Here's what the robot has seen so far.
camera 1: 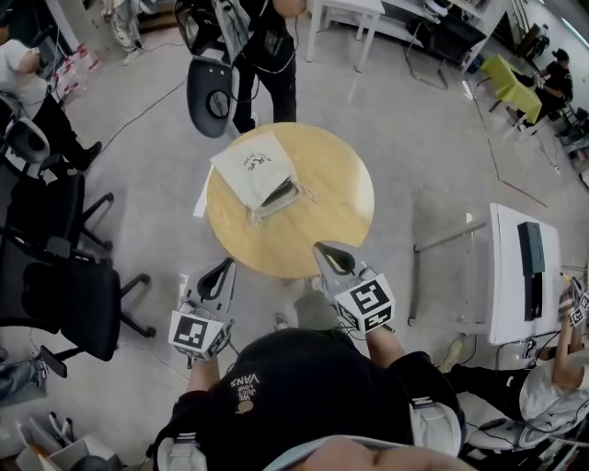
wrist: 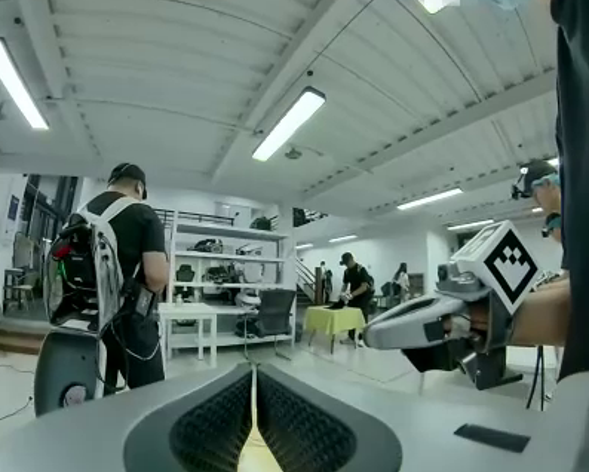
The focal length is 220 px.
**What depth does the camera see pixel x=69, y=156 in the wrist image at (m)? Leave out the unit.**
2.33

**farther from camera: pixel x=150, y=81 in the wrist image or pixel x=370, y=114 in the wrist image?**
pixel x=370, y=114 in the wrist image

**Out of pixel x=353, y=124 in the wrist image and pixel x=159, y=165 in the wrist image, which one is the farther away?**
pixel x=159, y=165 in the wrist image

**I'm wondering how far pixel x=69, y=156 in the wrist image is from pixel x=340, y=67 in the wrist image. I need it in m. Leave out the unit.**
3.87

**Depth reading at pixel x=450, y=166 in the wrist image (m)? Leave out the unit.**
3.50

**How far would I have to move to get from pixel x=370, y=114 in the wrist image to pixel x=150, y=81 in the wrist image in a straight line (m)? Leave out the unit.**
2.37

